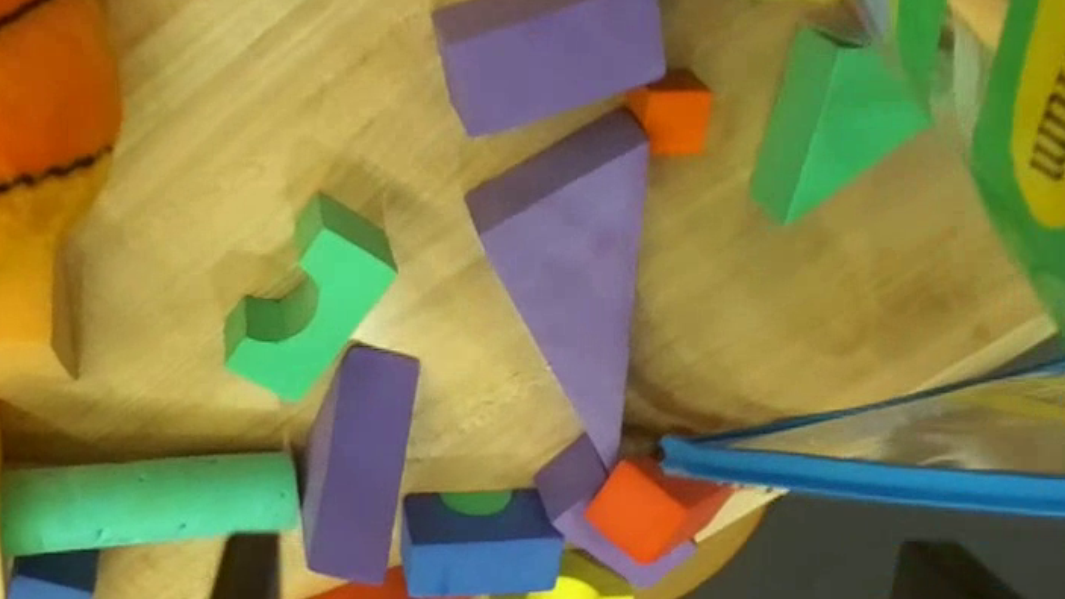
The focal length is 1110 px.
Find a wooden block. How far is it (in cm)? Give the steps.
Pixel: (547, 44)
Opposite edges: (446, 78), (659, 9)
Span in pixels = √((659 − 446)² + (78 − 9)²) = 224 px
True span ≈ 7.6 cm
Depth = focal length × true span / span in pixels = 1110 × 7.6 / 224 = 37.7 cm
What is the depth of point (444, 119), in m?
0.436
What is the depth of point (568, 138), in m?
0.437
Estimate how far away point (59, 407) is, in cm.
49.9
